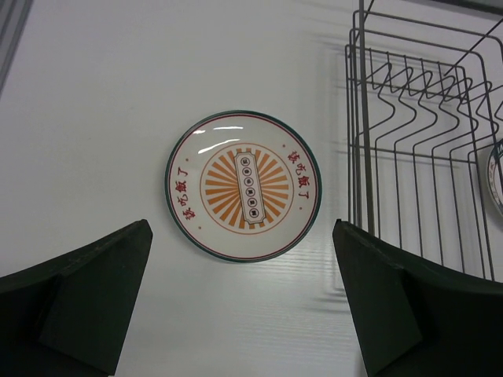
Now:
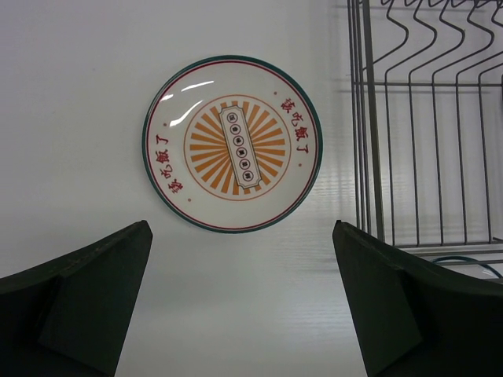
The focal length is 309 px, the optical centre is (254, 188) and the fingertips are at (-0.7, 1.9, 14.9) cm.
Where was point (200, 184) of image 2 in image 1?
[210, 215]
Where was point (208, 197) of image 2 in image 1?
[217, 227]
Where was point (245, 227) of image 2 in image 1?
[248, 257]
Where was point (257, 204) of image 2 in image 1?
[260, 239]
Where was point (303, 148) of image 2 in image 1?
[304, 194]
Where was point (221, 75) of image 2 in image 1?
[239, 126]
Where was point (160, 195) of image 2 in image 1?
[175, 220]
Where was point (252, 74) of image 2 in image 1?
[265, 128]
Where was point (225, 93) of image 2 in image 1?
[241, 141]
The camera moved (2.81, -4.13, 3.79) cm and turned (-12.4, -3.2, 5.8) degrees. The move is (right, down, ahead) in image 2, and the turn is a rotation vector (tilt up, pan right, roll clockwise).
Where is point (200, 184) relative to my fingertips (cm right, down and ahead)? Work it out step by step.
Match in image 1: (210, 215)
Lens distortion: small
With the camera's turn undone = (210, 215) rotated by (12.4, 3.2, -5.8) degrees = (227, 151)
Disparity in y = 151 - 184 = -33 px
Pixels from centre = 151 - 188 = -37 px
Depth = (focal length * move down - pixels from centre * move ahead) / disparity = (309 * (-4.13) - (-37) * 3.79) / (-33) = (-1276.17 - (-140.23)) / (-33) = -1135.94 / (-33) = 34.4 cm
Right of the camera = (x - centre x) * depth / focal length = (200 - 254) * 34.4 / 309 = -6.0 cm
Down from the camera = (y - centre y) * depth / focal length = (184 - 188) * 34.4 / 309 = -0.4 cm
Offset = (right, down, depth) - fingertips = (-6.0, -0.4, 34.4) - (-0.7, 1.9, 14.9) = (-5.3, -2.3, 19.5) cm
Between the fingers? no
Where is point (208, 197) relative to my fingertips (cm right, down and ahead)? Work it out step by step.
Match in image 1: (217, 227)
Lens distortion: small
With the camera's turn undone = (217, 227) rotated by (12.4, 3.2, -5.8) degrees = (235, 163)
Disparity in y = 163 - 197 = -34 px
Pixels from centre = 163 - 188 = -25 px
Depth = (focal length * move down - pixels from centre * move ahead) / disparity = (309 * (-4.13) - (-25) * 3.79) / (-34) = (-1276.17 - (-94.75)) / (-34) = -1181.42 / (-34) = 34.7 cm
Right of the camera = (x - centre x) * depth / focal length = (208 - 254) * 34.7 / 309 = -5.2 cm
Down from the camera = (y - centre y) * depth / focal length = (197 - 188) * 34.7 / 309 = 1.0 cm
Offset = (right, down, depth) - fingertips = (-5.2, 1.0, 34.7) - (-0.7, 1.9, 14.9) = (-4.5, -0.9, 19.8) cm
Between the fingers? no
